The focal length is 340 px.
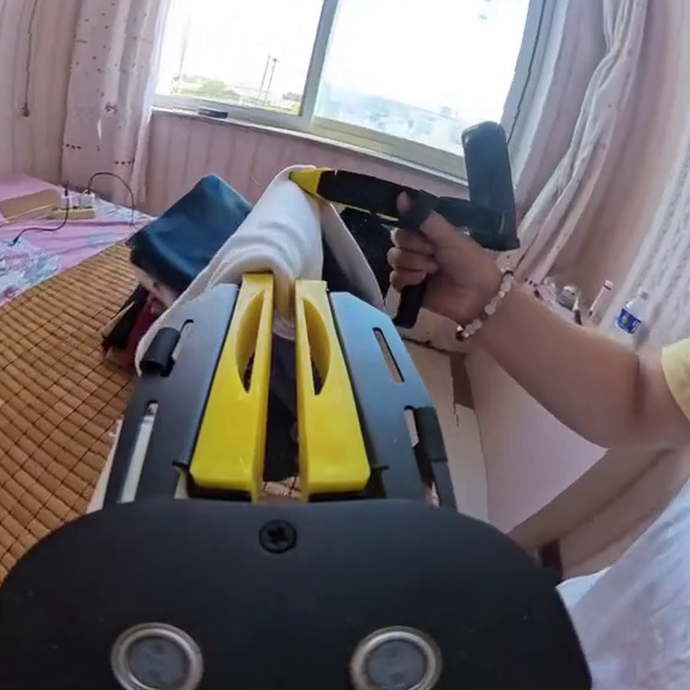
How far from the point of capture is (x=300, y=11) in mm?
1096

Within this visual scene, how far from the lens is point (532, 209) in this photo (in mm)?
1450

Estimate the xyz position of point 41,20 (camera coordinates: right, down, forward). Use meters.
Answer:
(-1.620, -1.676, 0.697)

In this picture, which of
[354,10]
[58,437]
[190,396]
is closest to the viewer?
[190,396]

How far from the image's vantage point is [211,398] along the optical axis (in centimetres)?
7.6

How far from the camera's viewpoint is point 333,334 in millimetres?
97

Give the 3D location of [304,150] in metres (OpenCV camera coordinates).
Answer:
(-0.177, -0.928, 1.423)

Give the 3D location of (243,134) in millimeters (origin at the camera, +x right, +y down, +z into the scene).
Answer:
(-484, -1030, 1377)

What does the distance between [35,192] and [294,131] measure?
135.9cm

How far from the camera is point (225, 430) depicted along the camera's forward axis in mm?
71

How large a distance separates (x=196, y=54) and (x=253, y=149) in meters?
0.691

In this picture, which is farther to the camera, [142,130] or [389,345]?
[142,130]

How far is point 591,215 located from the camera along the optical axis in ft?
4.515

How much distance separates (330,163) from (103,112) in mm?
1381

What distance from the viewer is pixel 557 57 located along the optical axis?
105.2 centimetres

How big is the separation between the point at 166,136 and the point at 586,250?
2.327m

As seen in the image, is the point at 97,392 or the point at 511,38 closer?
the point at 97,392

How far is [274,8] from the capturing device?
1.088m

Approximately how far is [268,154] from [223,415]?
169.2cm

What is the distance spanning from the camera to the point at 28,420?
0.418m

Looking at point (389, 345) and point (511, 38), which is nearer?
point (389, 345)

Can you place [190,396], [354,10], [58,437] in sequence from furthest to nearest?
[354,10]
[58,437]
[190,396]

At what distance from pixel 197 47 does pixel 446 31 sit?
133.3 cm
